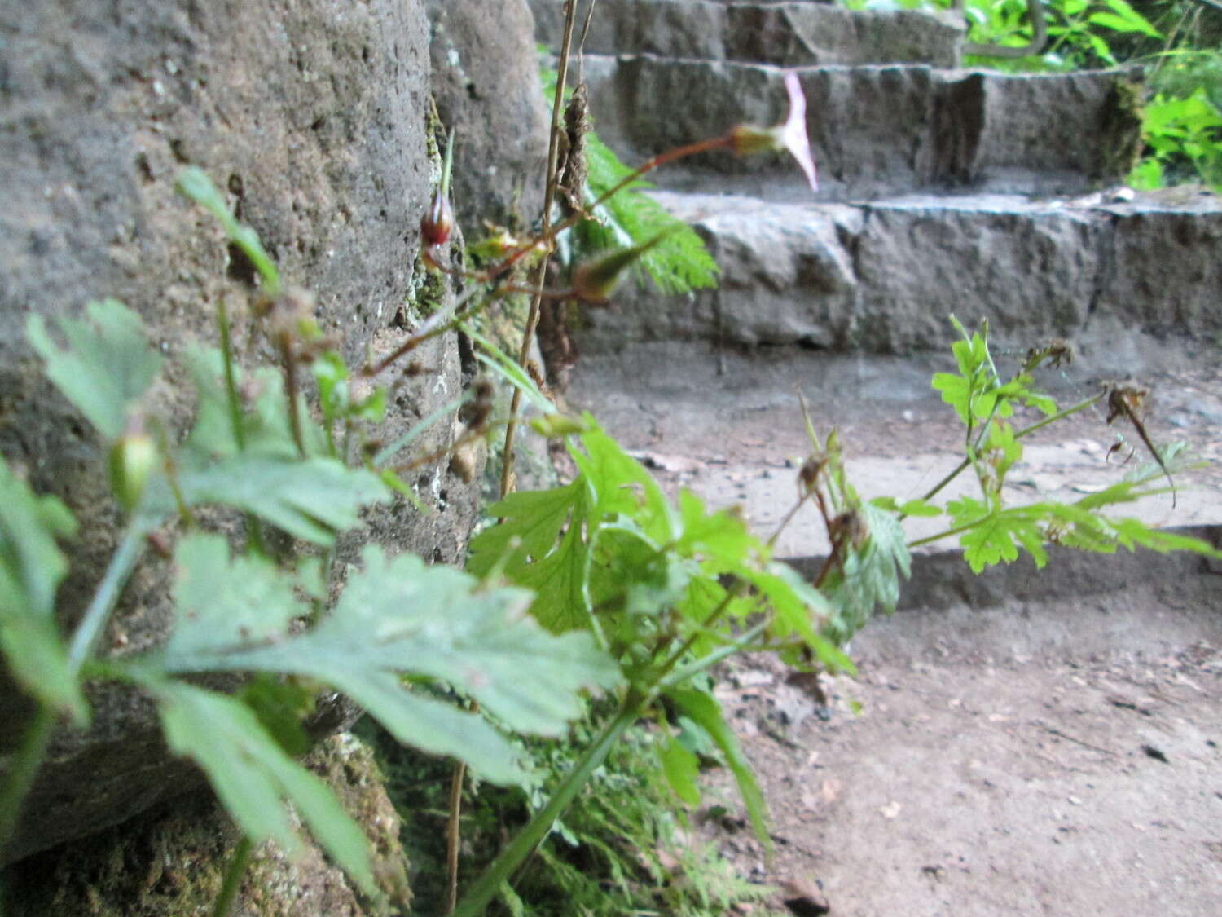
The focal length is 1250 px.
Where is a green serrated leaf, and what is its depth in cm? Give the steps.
Location: (427, 647)
Edges: (181, 625), (613, 684)
Span in the image = √((613 - 181)² + (684 - 625)²) = 436 px
Real span ≈ 4.1 cm
Distance from the camera = focal length × real span / span in the image = 1250 × 4.1 / 436 = 11.8 cm
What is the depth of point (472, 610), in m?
0.119
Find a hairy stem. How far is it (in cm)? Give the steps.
Location: (1019, 434)
Edges: (899, 515), (1102, 393)
Span in the image = √((1102 - 899)² + (515 - 393)²) = 237 px
Real span ≈ 3.3 cm
Distance from the camera = focal length × real span / span in the image = 1250 × 3.3 / 237 = 17.4 cm
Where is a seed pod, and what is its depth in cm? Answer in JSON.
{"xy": [131, 465], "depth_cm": 11.0}
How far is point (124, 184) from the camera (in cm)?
15.0
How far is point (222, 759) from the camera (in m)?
0.106
